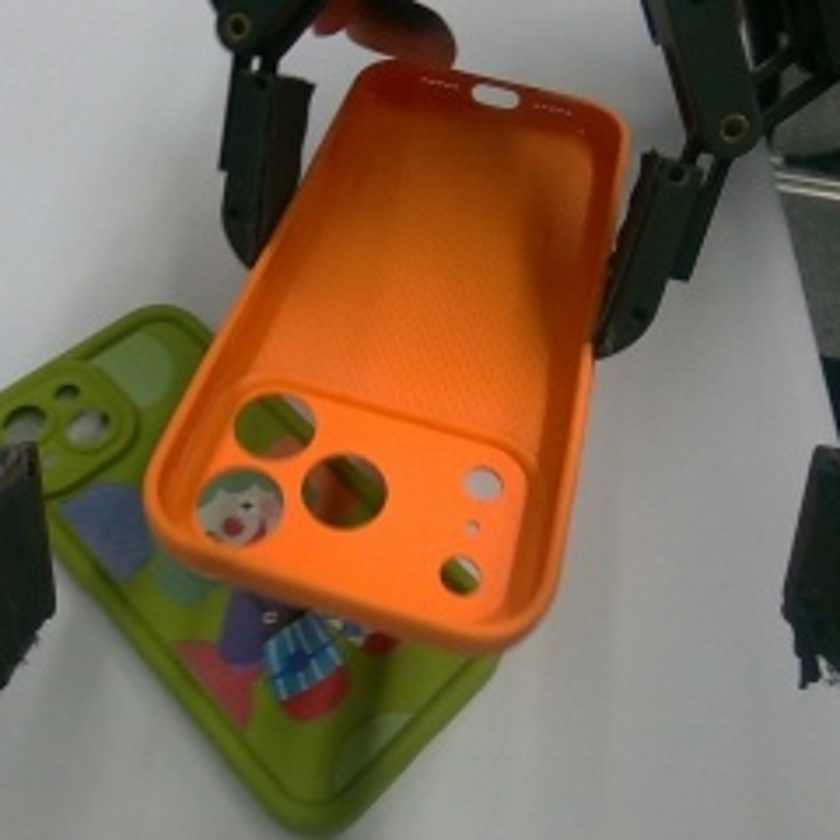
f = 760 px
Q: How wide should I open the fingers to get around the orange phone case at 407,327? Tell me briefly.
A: Maybe 74 millimeters.
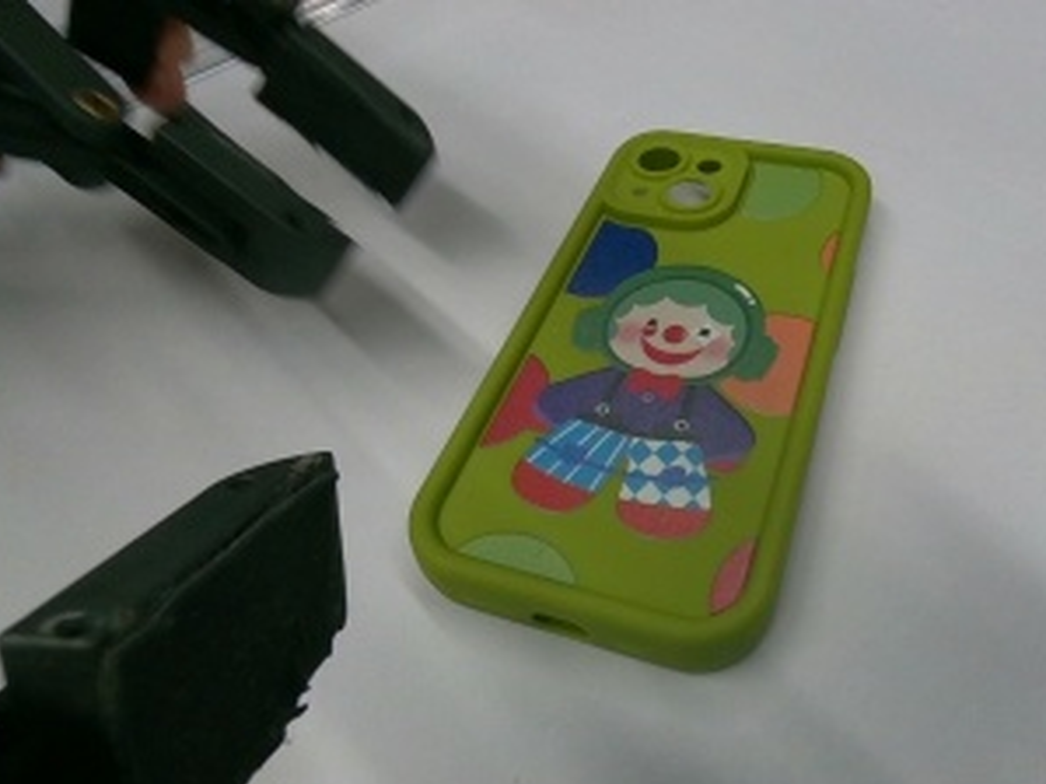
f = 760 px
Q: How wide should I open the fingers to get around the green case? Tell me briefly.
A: Maybe 75 millimeters.
